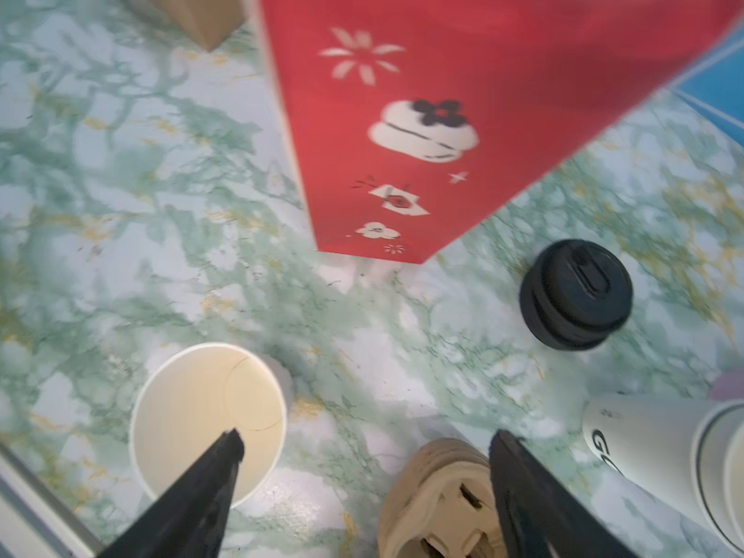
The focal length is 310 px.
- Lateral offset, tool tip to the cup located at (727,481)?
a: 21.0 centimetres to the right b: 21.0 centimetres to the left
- a
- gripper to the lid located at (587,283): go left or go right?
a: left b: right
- b
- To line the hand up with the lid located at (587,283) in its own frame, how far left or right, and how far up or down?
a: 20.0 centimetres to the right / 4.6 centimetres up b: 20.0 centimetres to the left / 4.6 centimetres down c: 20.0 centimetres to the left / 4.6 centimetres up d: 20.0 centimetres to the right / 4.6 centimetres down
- d
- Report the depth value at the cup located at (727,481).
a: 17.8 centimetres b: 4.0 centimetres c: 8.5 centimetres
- a
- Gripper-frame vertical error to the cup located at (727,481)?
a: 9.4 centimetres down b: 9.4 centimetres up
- a
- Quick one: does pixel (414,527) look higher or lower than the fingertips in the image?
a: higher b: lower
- b
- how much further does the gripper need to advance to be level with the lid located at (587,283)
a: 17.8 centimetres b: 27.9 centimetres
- a
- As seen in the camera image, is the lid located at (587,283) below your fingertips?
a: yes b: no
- b
